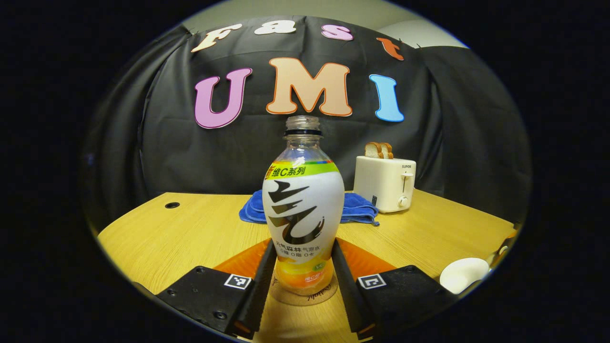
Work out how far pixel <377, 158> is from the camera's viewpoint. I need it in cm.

38.6 cm.

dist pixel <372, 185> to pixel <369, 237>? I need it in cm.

18.4 cm.

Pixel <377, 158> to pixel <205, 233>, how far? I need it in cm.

47.2 cm.

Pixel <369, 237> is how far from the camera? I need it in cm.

25.9 cm.

